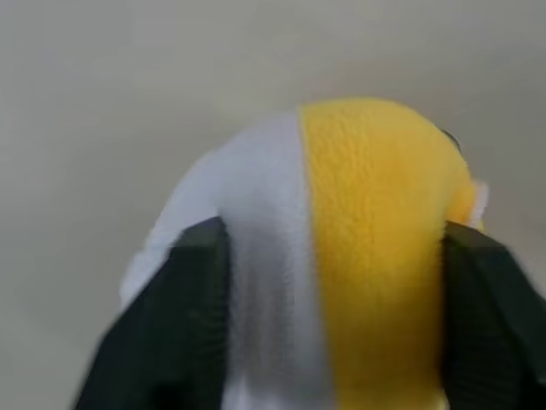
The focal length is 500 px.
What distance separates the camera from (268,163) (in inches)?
3.51

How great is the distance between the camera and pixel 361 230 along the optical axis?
0.081m

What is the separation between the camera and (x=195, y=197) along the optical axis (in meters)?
0.099

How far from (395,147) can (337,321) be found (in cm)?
3.2

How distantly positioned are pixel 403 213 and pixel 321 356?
0.028 meters

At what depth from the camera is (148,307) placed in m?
0.070

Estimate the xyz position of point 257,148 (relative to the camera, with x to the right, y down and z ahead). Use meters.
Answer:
(-0.003, -0.011, 0.092)

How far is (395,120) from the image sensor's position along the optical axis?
0.090m

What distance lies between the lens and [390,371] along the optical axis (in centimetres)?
8.2

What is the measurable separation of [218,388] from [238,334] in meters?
0.012

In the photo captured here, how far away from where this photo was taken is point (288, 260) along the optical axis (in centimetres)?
8.4

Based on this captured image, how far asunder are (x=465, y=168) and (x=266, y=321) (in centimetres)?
5.0

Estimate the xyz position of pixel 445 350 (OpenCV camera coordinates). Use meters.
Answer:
(0.029, 0.024, 0.082)

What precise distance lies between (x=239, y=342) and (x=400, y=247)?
3.2cm

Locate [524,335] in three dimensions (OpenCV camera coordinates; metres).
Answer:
(0.033, 0.017, 0.063)

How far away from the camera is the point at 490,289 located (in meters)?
0.068

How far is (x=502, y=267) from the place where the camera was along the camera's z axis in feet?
0.234
